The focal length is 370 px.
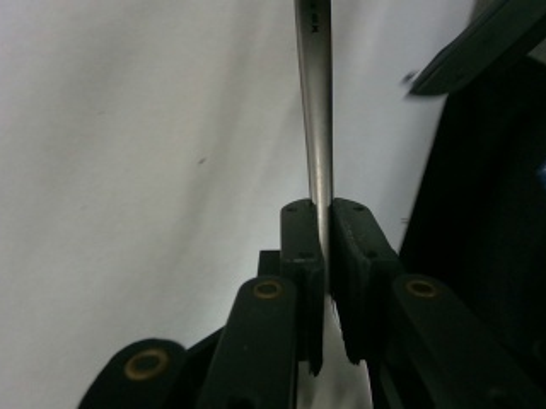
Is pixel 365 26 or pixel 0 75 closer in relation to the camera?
pixel 0 75

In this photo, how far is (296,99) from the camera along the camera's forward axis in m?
0.186

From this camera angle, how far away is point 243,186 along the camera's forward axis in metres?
0.176

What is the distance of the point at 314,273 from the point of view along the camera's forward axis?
0.072m

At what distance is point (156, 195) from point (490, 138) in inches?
8.51

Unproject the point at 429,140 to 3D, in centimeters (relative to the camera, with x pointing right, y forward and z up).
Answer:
(8.2, 18.9, 3.3)

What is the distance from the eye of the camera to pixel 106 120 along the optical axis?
0.573 feet

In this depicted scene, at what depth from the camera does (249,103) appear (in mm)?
183

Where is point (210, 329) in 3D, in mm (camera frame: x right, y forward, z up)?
(-27, 165, -56)

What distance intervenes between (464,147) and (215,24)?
17.3cm

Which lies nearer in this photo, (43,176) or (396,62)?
(43,176)

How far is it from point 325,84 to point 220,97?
3.79 inches

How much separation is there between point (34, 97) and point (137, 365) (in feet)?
0.543

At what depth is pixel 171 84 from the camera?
0.180 metres

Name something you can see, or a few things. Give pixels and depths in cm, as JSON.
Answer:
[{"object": "metal utensil handle", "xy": [318, 111], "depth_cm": 9.6}]

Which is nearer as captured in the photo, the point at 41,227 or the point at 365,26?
the point at 41,227

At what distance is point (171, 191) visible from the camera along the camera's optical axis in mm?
173

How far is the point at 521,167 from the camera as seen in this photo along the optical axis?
227 mm
